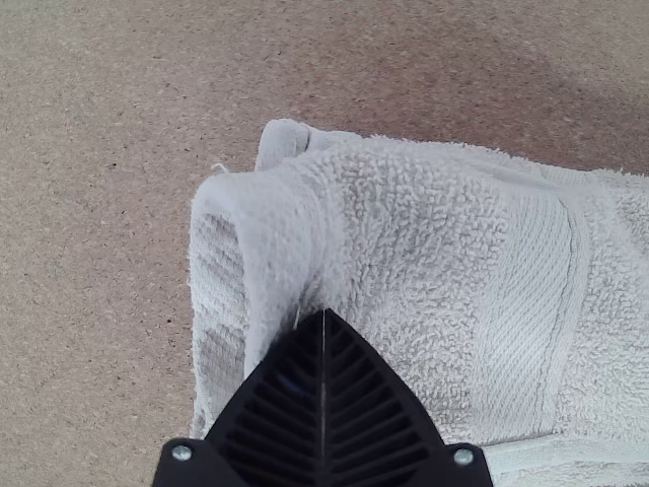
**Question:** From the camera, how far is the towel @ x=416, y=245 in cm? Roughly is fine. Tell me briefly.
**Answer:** I'd estimate 16 centimetres.

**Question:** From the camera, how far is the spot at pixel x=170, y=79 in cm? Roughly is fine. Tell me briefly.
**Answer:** I'd estimate 17 centimetres.

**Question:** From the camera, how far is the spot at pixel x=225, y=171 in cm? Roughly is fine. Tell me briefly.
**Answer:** I'd estimate 17 centimetres.

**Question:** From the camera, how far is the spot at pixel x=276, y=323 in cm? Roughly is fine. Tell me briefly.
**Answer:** I'd estimate 14 centimetres.

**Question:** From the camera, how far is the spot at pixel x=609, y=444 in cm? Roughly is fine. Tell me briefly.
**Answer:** I'd estimate 17 centimetres.

